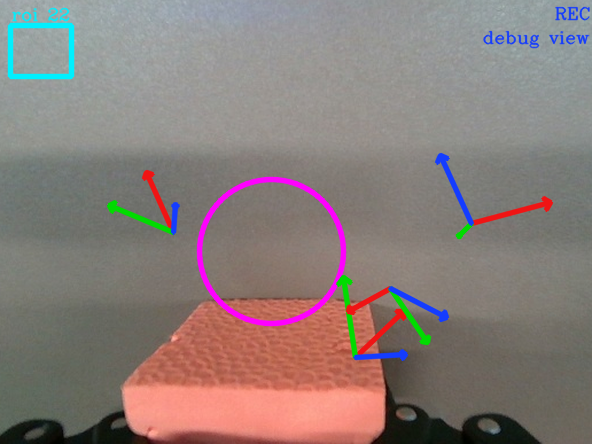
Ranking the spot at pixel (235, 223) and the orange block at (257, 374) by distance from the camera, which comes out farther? The more distant is the spot at pixel (235, 223).
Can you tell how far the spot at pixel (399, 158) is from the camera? Approximately 13.9 cm.
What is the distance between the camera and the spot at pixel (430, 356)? 15.7 cm from the camera.
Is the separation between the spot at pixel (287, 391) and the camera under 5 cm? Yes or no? no
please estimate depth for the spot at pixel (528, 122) I'd say 13.1 cm.
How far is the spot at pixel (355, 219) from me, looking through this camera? Maybe 14.7 cm.
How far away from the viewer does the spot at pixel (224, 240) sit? About 15.5 cm from the camera.
